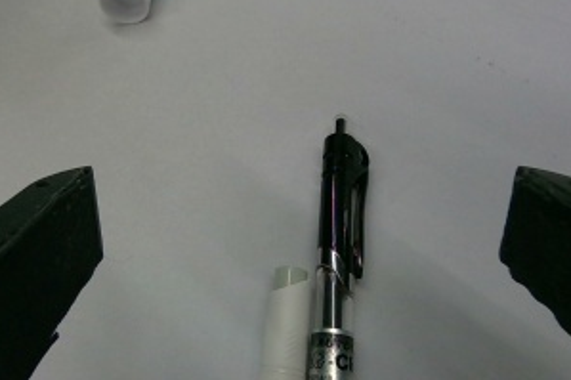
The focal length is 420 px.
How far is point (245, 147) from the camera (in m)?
0.164
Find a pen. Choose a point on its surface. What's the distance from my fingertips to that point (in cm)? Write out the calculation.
Where the fingertips would meet: at (293, 174), depth ≈ 11.2 cm
Pen: at (344, 176), depth ≈ 14.1 cm
Ahead = object depth - fingertip depth = 14.1 - 11.2 = 2.9 cm
Right of the fingertips ≈ 2.0 cm
Down from the fingertips ≈ 0.2 cm
Distance = sqrt(ahead^2 + right^2 + down^2) = sqrt(2.9^2 + 2.0^2 + 0.2^2) = 3.5 cm
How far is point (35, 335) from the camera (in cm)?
6.7
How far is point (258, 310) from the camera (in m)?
0.129
